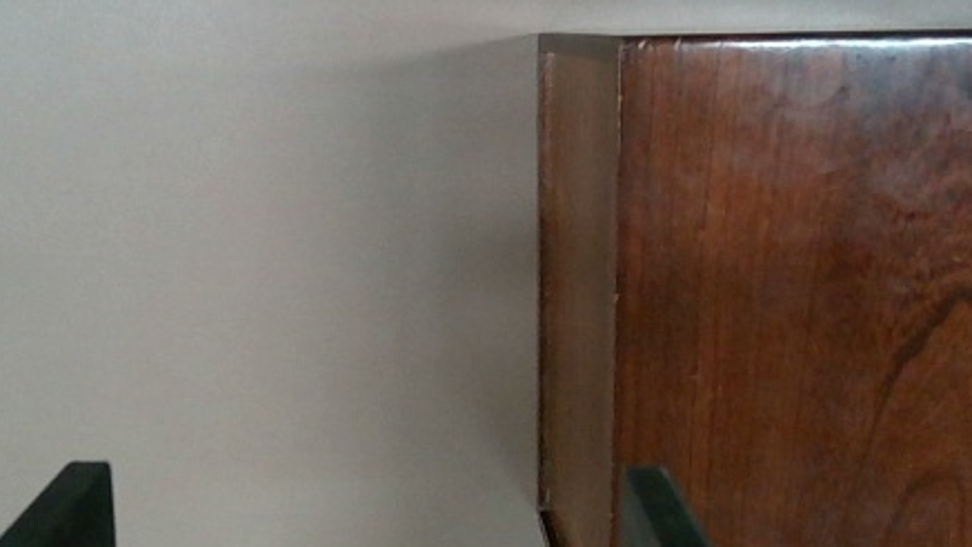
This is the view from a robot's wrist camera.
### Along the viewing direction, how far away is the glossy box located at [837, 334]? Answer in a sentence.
The glossy box located at [837, 334] sits about 38.8 cm away.

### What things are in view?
A glossy brown wooden object, a plain light grey surface and two dark gripper fingertips are in view.

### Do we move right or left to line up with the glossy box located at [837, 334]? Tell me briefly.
Right!

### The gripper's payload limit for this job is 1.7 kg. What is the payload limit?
The payload limit is 1.7 kg.

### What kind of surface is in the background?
It is a plain, smooth, light grey surface.

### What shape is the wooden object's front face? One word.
Rectangular

